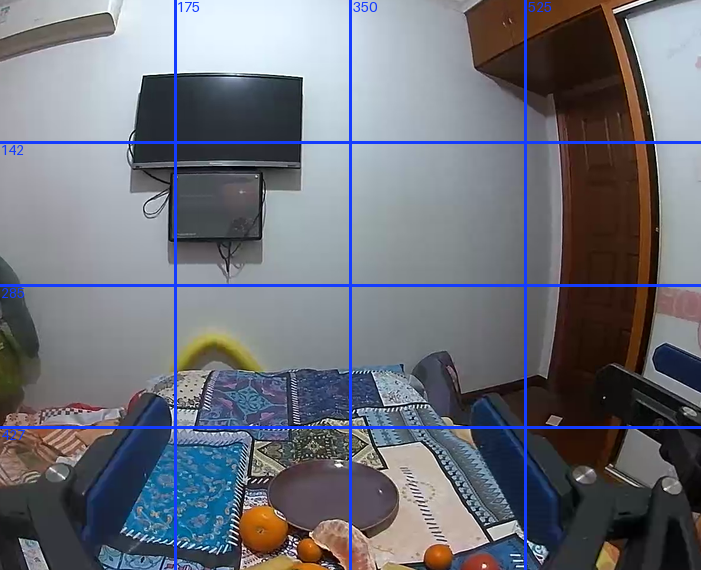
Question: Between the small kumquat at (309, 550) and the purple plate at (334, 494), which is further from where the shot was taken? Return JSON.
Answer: {"estimate": "purple plate"}

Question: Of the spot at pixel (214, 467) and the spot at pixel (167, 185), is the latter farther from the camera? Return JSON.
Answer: {"estimate": true}

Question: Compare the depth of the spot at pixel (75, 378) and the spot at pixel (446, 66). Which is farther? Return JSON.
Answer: {"estimate": "spot at pixel (446, 66)"}

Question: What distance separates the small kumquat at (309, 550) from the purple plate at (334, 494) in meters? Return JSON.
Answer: {"estimate_m": 0.14}

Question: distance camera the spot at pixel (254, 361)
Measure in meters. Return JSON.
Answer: {"estimate_m": 1.58}

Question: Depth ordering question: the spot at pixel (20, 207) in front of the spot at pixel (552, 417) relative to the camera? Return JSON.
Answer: {"estimate": true}

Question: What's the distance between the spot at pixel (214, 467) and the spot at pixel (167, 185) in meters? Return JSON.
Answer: {"estimate_m": 1.24}

